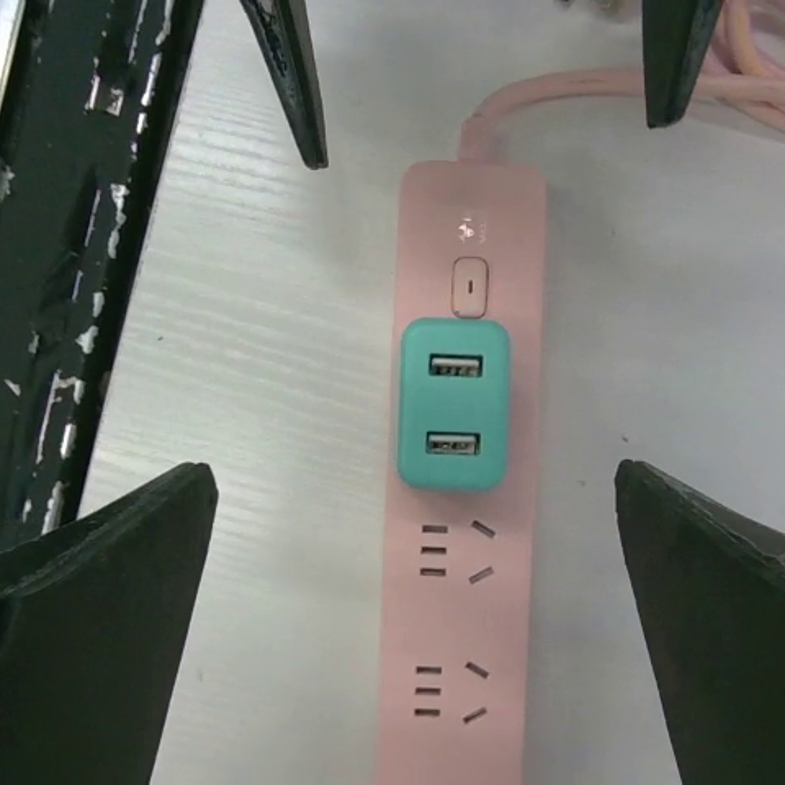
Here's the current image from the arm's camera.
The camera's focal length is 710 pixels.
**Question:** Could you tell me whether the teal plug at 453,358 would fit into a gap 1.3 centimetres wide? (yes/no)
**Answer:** No

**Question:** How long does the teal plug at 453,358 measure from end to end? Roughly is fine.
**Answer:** ~4 centimetres

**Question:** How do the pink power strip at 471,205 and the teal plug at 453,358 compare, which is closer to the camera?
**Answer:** The teal plug

